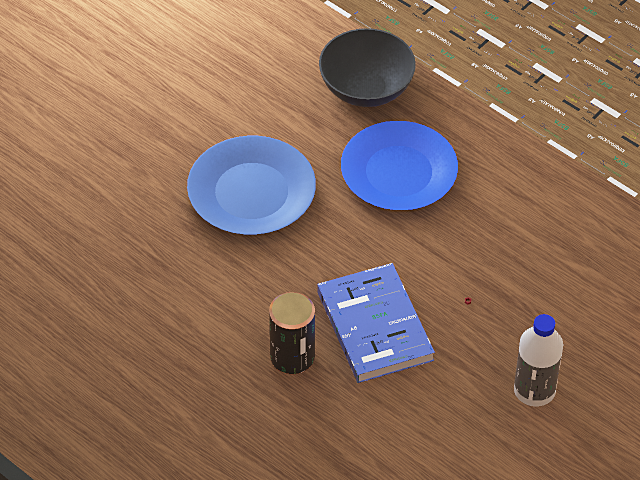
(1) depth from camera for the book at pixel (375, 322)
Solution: 3.16 metres
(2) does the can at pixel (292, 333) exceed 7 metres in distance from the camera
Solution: no
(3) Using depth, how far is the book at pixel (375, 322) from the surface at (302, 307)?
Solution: 0.15 metres
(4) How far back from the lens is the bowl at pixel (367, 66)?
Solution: 3.51 metres
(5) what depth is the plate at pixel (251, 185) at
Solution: 3.35 metres
